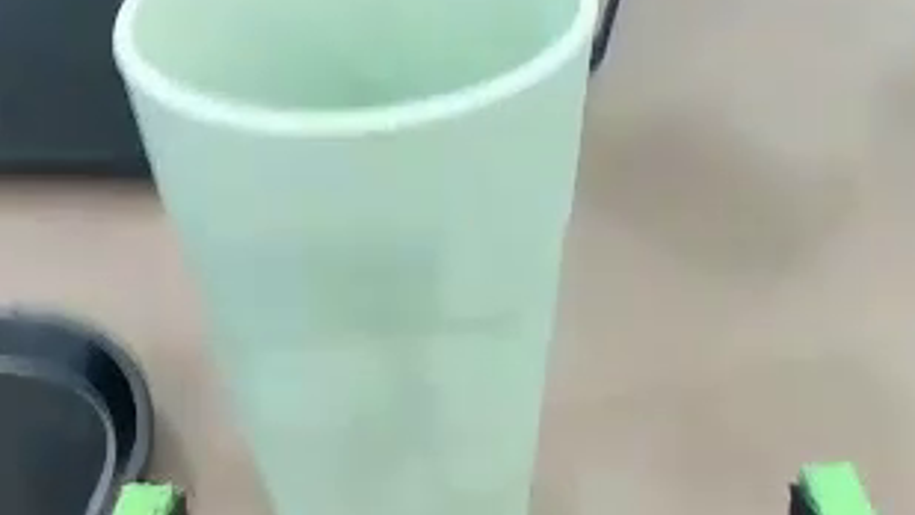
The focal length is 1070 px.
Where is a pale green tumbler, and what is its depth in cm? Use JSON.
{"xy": [356, 72], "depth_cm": 24.2}
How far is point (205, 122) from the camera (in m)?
0.157
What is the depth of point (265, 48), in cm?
22.7
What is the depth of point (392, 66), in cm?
24.2
